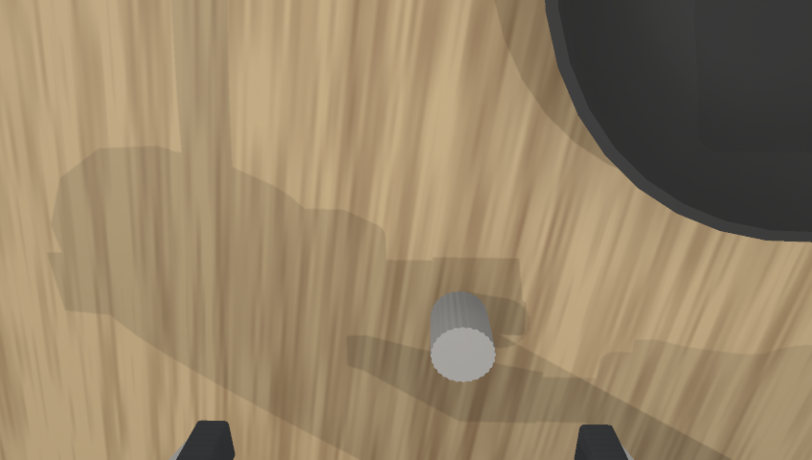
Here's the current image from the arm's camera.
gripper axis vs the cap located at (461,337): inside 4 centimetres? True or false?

true

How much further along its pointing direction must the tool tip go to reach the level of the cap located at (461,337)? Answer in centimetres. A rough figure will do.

~3 centimetres

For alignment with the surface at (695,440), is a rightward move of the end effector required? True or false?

true

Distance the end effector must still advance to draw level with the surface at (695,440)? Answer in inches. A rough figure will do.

~2 inches

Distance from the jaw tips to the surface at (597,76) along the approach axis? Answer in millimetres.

~36 millimetres

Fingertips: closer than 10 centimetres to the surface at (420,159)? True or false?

true

